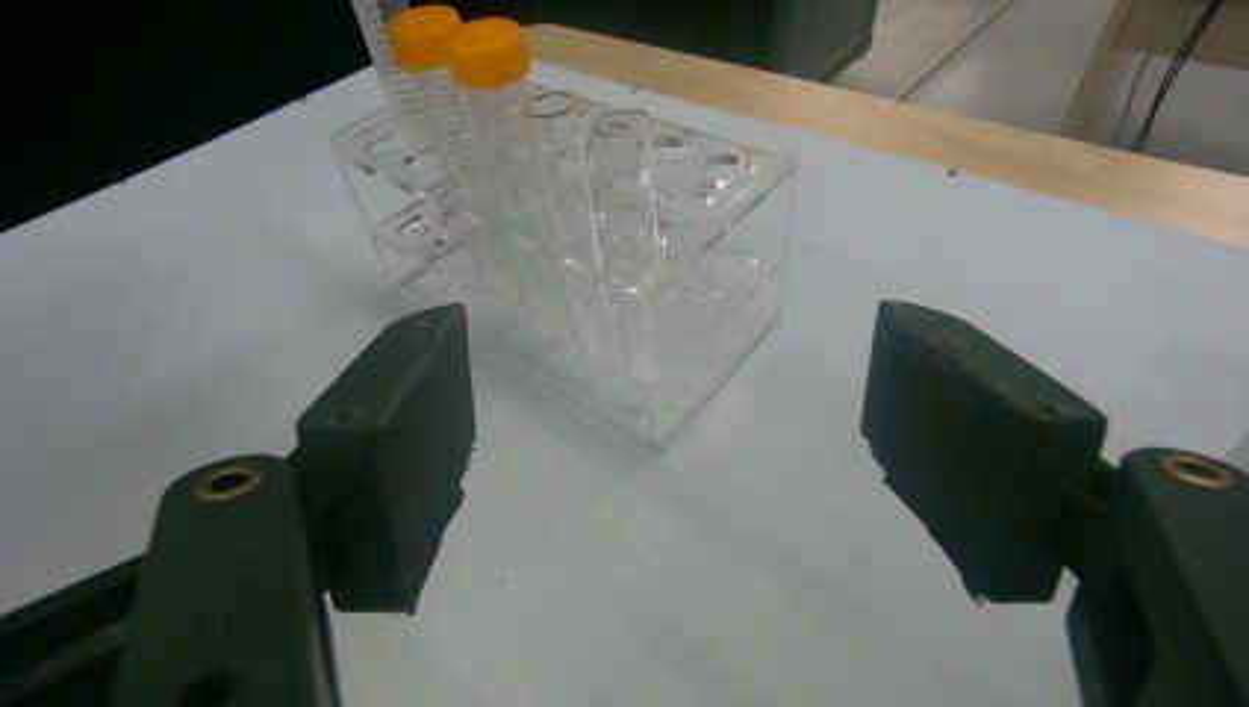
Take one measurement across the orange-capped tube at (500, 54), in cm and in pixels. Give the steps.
Physical size ≈ 2.0 cm
Edges: (449, 54), (528, 54)
Size in pixels = 528 − 449 = 79 px
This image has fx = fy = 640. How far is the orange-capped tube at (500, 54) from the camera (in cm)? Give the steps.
Depth = focal length × physical size / size in pixels = 640 × 2.0 / 79 = 16.2 cm
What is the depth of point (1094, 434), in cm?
6.9
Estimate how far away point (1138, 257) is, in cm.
26.4
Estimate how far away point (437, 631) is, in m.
0.182
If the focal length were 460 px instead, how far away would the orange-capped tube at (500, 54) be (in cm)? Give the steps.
Depth = focal length × physical size / size in pixels = 460 × 2.0 / 79 = 11.6 cm
